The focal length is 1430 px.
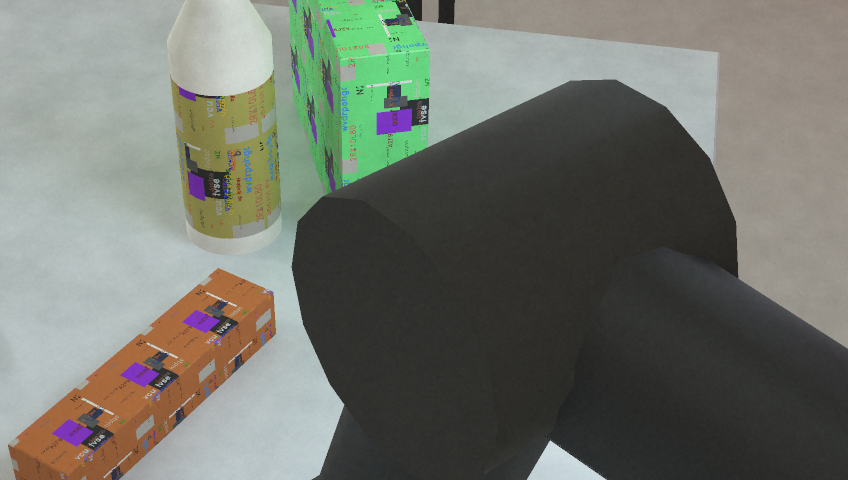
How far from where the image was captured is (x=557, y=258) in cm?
41.9

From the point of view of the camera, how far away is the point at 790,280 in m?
1.978

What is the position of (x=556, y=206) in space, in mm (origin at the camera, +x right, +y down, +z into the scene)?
(39, -10, 426)

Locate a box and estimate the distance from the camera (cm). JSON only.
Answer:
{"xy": [360, 89], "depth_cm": 94.4}

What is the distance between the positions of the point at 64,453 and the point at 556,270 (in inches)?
18.95

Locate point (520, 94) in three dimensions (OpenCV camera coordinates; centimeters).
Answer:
(8.1, -12.2, 120.3)

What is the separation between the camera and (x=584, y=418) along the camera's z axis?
1.409 feet

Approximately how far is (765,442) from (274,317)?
1.882ft

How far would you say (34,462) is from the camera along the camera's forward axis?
817 mm

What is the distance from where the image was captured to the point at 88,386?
0.861 metres

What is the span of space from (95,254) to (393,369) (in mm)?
621

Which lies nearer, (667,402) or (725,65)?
(667,402)

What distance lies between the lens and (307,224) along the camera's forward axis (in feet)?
1.479

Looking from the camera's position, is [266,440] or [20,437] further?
[266,440]

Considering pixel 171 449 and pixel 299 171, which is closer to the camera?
pixel 171 449

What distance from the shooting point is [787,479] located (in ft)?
1.336

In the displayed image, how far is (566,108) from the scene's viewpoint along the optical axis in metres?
0.460

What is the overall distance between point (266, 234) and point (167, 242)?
0.073m
